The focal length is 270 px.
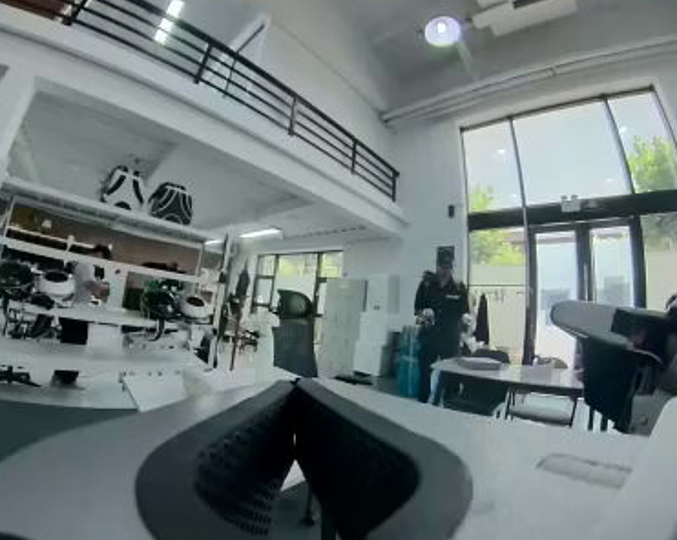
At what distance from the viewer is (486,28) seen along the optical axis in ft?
10.895

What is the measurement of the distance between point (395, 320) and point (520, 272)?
209.3cm

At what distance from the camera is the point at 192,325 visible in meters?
2.103

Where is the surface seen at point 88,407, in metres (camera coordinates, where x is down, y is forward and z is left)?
(1.113, 1.479, 1.807)

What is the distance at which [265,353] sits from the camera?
105.1 cm

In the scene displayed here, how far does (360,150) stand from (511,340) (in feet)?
12.474

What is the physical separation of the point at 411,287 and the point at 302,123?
3.100 m

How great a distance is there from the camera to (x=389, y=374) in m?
4.422

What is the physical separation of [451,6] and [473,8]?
36.2 centimetres

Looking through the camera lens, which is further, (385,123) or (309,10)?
(385,123)

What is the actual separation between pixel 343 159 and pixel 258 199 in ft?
4.797

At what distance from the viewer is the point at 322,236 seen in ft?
18.919

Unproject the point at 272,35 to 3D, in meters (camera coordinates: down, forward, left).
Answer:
(-3.232, 2.943, 0.804)

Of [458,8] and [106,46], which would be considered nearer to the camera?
[106,46]

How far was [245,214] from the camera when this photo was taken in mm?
4604

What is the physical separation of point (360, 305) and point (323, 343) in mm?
1001

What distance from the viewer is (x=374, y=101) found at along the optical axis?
181.06 inches

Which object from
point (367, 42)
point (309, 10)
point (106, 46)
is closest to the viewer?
point (106, 46)

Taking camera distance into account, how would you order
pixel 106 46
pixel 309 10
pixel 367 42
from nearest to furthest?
pixel 106 46, pixel 309 10, pixel 367 42

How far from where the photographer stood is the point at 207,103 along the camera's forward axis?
6.366ft

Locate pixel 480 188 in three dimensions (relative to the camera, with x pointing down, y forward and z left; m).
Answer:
(-1.309, 4.379, -2.429)

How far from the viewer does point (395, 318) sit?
4.597 metres

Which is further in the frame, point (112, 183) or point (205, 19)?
point (205, 19)
